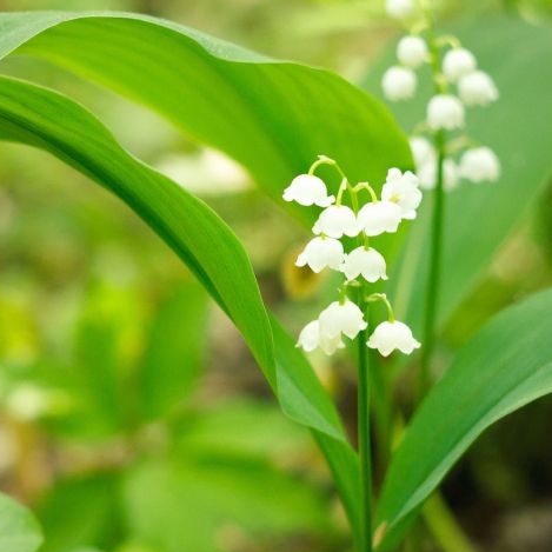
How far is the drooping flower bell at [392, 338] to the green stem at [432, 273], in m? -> 0.050
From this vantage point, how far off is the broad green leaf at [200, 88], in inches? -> 9.8
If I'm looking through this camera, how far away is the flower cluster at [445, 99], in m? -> 0.246
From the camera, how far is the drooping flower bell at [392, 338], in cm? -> 21.4
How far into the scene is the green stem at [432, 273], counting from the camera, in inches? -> 10.2
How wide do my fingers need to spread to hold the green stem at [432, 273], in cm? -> 0.2
